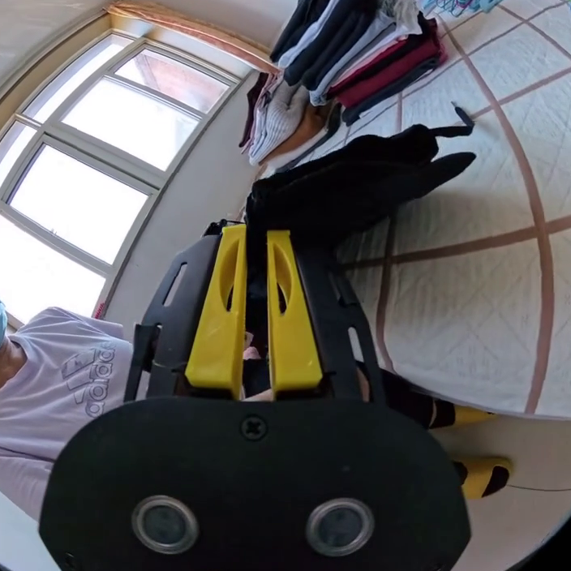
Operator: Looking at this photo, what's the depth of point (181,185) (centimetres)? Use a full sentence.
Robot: The depth of point (181,185) is 125.6 cm.
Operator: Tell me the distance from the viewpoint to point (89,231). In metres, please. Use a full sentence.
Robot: From the viewpoint of this photo, point (89,231) is 1.173 m away.
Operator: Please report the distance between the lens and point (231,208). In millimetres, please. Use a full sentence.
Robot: Point (231,208) is at a depth of 1411 mm.
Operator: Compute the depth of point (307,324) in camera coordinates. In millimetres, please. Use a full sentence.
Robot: The distance between the lens and point (307,324) is 78 mm.
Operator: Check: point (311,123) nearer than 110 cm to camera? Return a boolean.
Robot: True
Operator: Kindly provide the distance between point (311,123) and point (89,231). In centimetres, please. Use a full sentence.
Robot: The straight-line distance between point (311,123) and point (89,231) is 157.2 cm.
